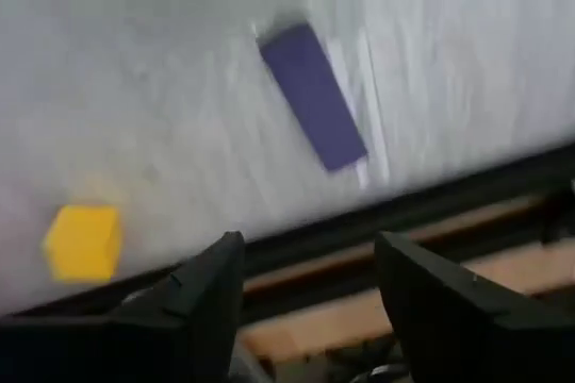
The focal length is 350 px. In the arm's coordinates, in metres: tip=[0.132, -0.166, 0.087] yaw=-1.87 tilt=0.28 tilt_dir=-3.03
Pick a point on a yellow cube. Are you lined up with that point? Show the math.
Yellow cube: pixel (84, 244)
Spot straight below the gripper: (269, 121)
Gap right in the image ≈ -0.102 m
Gap up in the image ≈ -0.050 m
Image right, in the arm's axes = (cos(yaw), sin(yaw)) = (cos(-1.87), sin(-1.87)) = (-0.295, -0.956)
Image up, in the arm's axes = (-sin(yaw), cos(yaw)) = (0.956, -0.295)
Move = gap right × image right + gap up × image up = -0.102 × (-0.295, -0.956) + (-0.050) × (0.956, -0.295) = (-0.018, 0.112) m
New position = tip + move = (0.132, -0.166) + (-0.018, 0.112) = (0.114, -0.054) m
Distance to move = √((-0.018)² + 0.112²) = 0.113 m
Lined up (within 0.02 m)? 0.113 ≥ 0.02, so no
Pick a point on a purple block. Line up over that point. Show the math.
Purple block: pixel (314, 97)
Spot straight below the gripper: (269, 121)
Gap right in the image ≈ 0.021 m
Gap up in the image ≈ 0.018 m
Image right, in the arm's axes = (cos(yaw), sin(yaw)) = (cos(-1.87), sin(-1.87)) = (-0.295, -0.956)
Image up, in the arm's axes = (-sin(yaw), cos(yaw)) = (0.956, -0.295)
Move = gap right × image right + gap up × image up = 0.021 × (-0.295, -0.956) + 0.018 × (0.956, -0.295) = (0.011, -0.025) m
New position = tip + move = (0.132, -0.166) + (0.011, -0.025) = (0.143, -0.191) m
Distance to move = √(0.011² + (-0.025)²) = 0.027 m
Lined up to begin with (within 0.02 m)? 0.027 ≥ 0.02, so no
